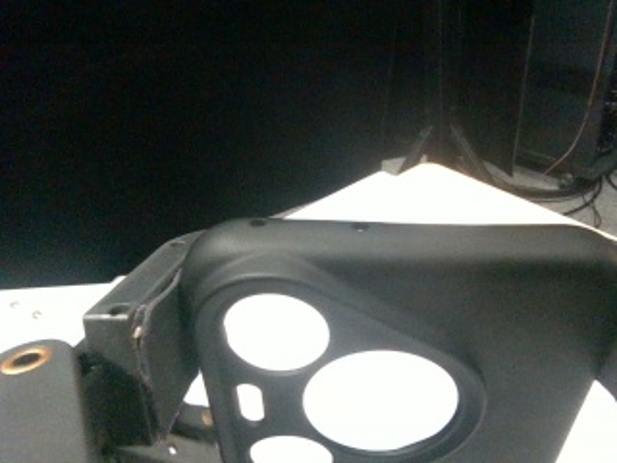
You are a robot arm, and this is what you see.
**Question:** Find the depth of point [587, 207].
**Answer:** Approximately 4.7 ft.

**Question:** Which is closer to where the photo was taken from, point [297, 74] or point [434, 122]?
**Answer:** Point [297, 74].

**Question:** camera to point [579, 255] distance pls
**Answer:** Approximately 0.2 ft.

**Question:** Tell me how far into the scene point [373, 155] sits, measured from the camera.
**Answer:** Approximately 4.9 ft.

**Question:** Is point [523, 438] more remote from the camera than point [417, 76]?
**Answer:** No.

